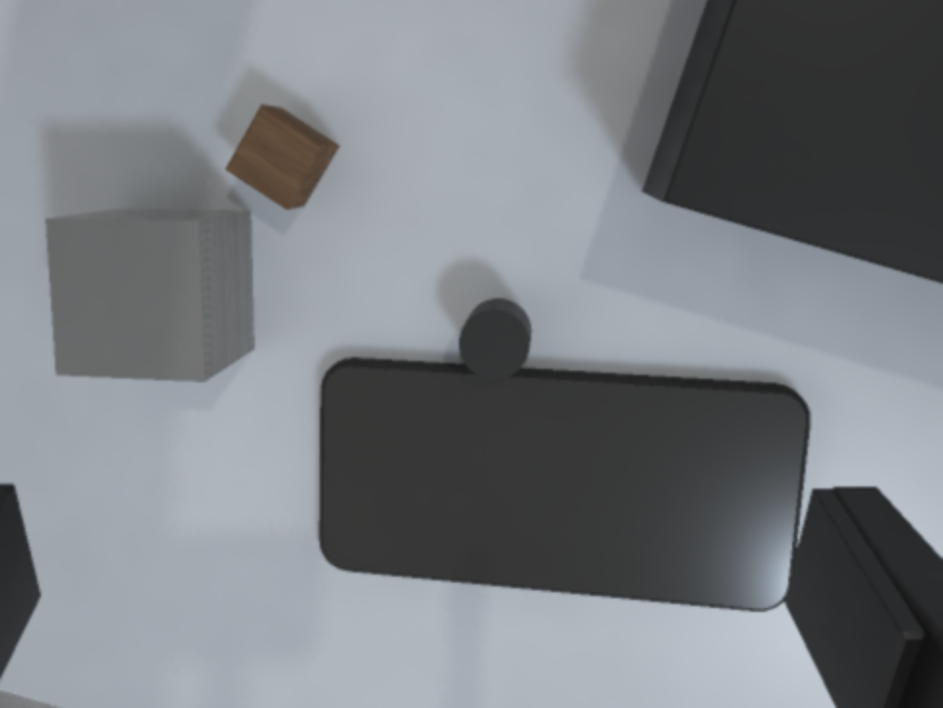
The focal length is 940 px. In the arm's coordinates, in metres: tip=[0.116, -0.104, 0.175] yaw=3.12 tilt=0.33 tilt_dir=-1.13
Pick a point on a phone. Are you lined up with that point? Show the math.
Phone: at (563, 481)
Going straight down, the gripper lands at: (497, 309)
Gap right in the picture ≈ 0.022 m
Gap up in the picture ≈ -0.060 m
Picture right, in the arm's axes = (cos(yaw), sin(yaw)) = (cos(3.12), sin(3.12)) = (-1.000, 0.022)
Picture up, in the arm's axes = (-sin(yaw), cos(yaw)) = (-0.022, -1.000)
Move = gap right × picture right + gap up × picture up = 0.022 × (-1.000, 0.022) + (-0.060) × (-0.022, -1.000) = (-0.021, 0.060) m
Goal = tip + move = (0.116, -0.104) + (-0.021, 0.060) = (0.095, -0.044) m
Distance to move = √((-0.021)² + 0.060²) = 0.064 m
Lined up (within 0.02 m)? 0.064 ≥ 0.02, so no
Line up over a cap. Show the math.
Cap: at (496, 338)
Going straight down, the gripper lands at: (497, 309)
Gap right in the picture ≈ 0.000 m
Gap up in the picture ≈ -0.009 m
Picture right, in the arm's axes = (cos(yaw), sin(yaw)) = (cos(3.12), sin(3.12)) = (-1.000, 0.022)
Picture up, in the arm's axes = (-sin(yaw), cos(yaw)) = (-0.022, -1.000)
Move = gap right × picture right + gap up × picture up = 0.000 × (-1.000, 0.022) + (-0.009) × (-0.022, -1.000) = (0.000, 0.009) m
Goal = tip + move = (0.116, -0.104) + (0.000, 0.009) = (0.116, -0.095) m
Distance to move = √(0.000² + 0.009²) = 0.009 m
Lined up to begin with (within 0.02 m)? 0.009 < 0.02, so yes
